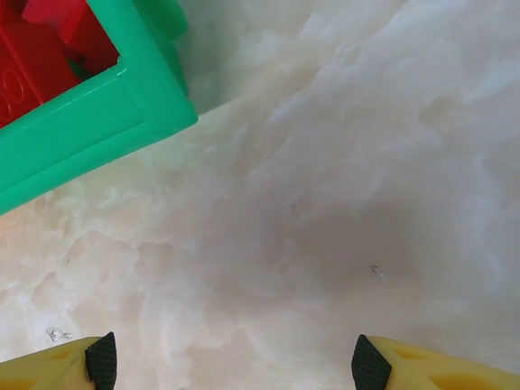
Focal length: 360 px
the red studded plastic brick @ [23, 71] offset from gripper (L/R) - 0.079 meters left.
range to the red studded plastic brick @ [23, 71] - 0.134 meters.
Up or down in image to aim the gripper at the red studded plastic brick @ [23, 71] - Up.
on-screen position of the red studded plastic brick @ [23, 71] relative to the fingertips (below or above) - Above.
